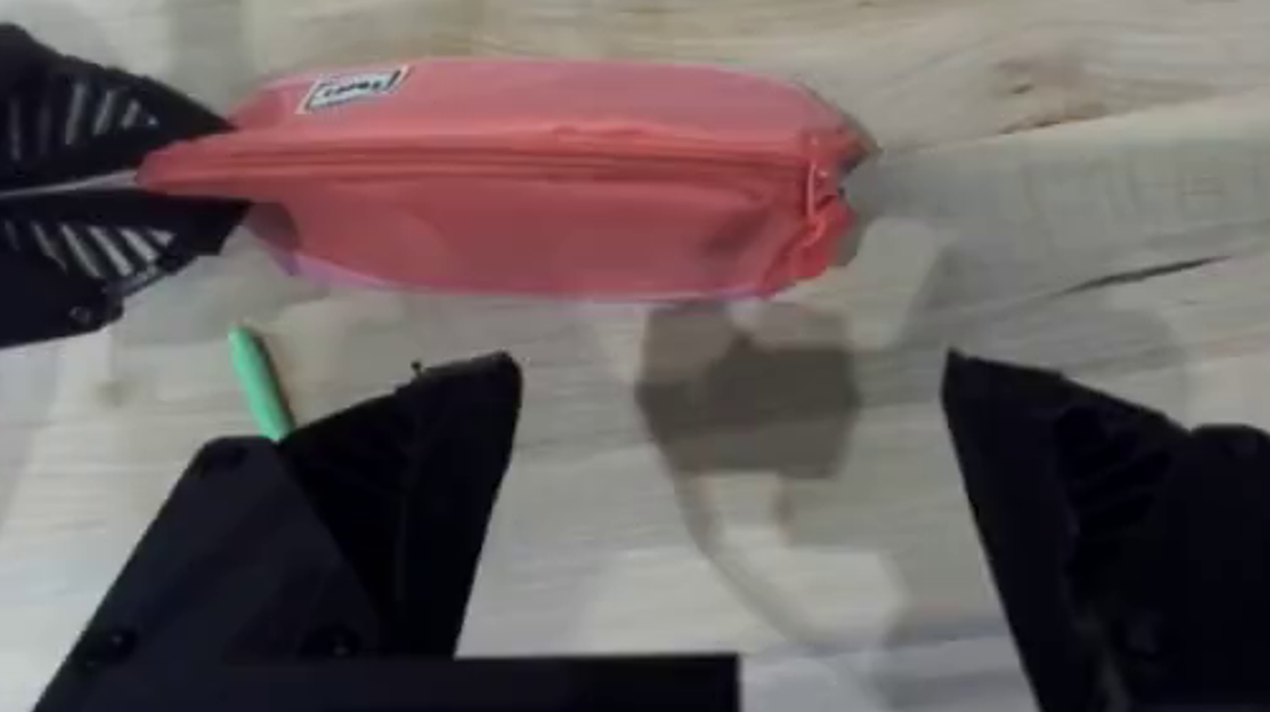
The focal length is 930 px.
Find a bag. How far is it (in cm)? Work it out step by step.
Pixel: (594, 178)
Edge pixels: (140, 171), (837, 184)
Size in pixels = √((837 - 140)² + (184 - 171)²) = 697 px
Actual size ≈ 20.8 cm
Distance = focal length × actual size / size in pixels = 930 × 20.8 / 697 = 27.8 cm
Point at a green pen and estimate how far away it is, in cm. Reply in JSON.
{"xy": [249, 361], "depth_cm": 36.3}
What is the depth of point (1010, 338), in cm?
33.8
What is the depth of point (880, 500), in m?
0.344
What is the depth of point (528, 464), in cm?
35.8
